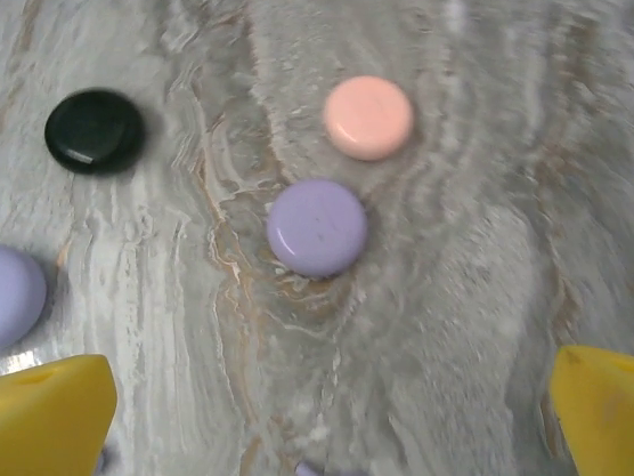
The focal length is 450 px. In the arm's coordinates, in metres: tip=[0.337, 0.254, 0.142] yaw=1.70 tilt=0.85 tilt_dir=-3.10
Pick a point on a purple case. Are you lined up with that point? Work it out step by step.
Purple case: at (317, 227)
Going straight down, the gripper lands at: (307, 384)
Gap right in the image ≈ 0.004 m
Gap up in the image ≈ 0.070 m
Image right, in the arm's axes = (cos(yaw), sin(yaw)) = (cos(1.70), sin(1.70)) = (-0.129, 0.992)
Image up, in the arm's axes = (-sin(yaw), cos(yaw)) = (-0.992, -0.129)
Move = gap right × image right + gap up × image up = 0.004 × (-0.129, 0.992) + 0.070 × (-0.992, -0.129) = (-0.070, -0.005) m
New position = tip + move = (0.337, 0.254) + (-0.070, -0.005) = (0.267, 0.249) m
Distance to move = √((-0.070)² + (-0.005)²) = 0.070 m
Lined up (within 0.02 m)? 0.070 ≥ 0.02, so no
